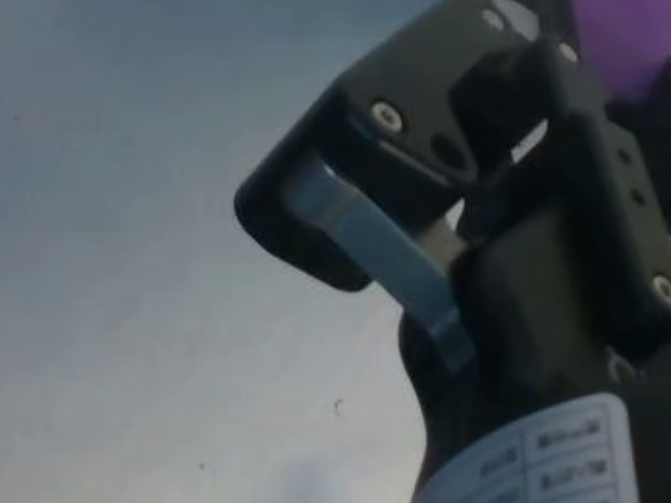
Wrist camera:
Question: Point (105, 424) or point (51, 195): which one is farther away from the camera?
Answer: Point (105, 424)

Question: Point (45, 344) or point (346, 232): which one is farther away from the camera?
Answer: Point (45, 344)

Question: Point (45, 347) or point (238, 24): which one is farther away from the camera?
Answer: Point (45, 347)

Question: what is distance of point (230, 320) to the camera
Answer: Around 35.6 cm

